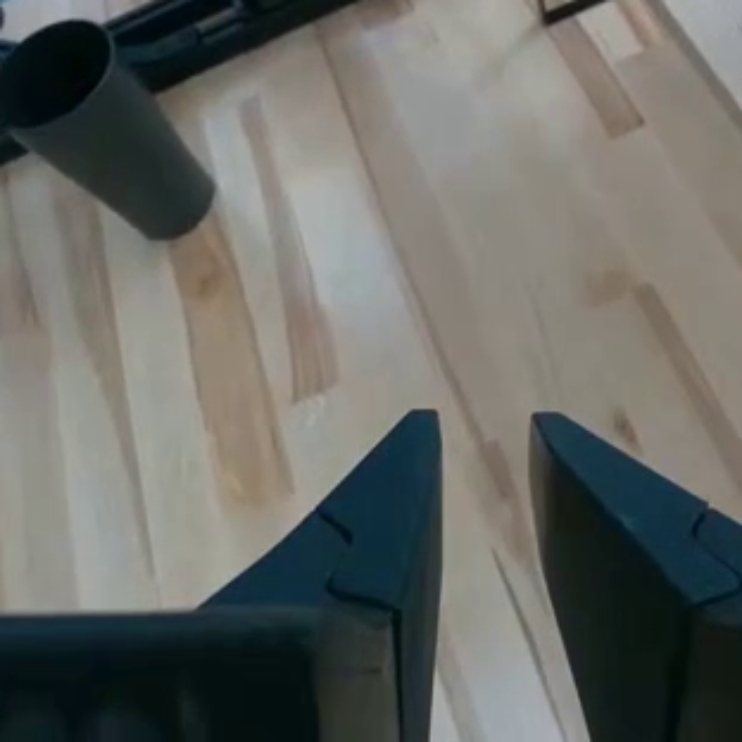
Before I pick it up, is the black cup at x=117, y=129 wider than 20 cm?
No
